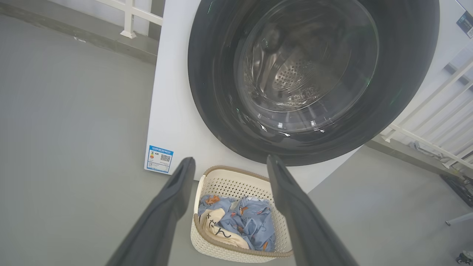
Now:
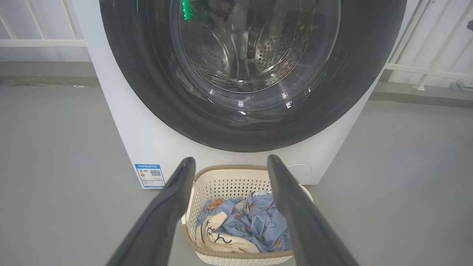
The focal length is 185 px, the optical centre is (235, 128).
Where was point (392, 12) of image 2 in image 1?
[410, 91]
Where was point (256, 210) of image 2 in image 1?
[249, 213]
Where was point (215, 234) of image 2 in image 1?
[217, 227]
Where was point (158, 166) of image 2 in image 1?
[171, 153]
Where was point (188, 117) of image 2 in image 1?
[225, 119]
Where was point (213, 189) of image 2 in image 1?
[213, 185]
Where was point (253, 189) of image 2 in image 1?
[247, 193]
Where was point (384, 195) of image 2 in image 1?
[345, 223]
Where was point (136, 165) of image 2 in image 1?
[150, 146]
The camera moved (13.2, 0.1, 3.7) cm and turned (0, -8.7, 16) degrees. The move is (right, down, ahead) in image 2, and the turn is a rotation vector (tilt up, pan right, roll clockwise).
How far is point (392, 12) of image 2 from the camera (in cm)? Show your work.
In image 1: (410, 91)
Lens distortion: too large to triangulate
Depth ≈ 26.9 cm
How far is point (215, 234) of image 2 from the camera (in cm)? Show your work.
In image 1: (217, 227)
Lens distortion: small
Corrected for the turn = (217, 227) rotated by (0, 8.7, -16) degrees = (273, 225)
Disparity in x = 273 − 215 = 58 px
Pixels from centre = 273 − 235 = 38 px
Depth = (focal length × move right − pixels from centre × move ahead) / disparity = (185 × 13.2 − 38 × 3.7) / 58 = (2442 − 140.6) / 58 = 2301.4 / 58 = 39.7 cm
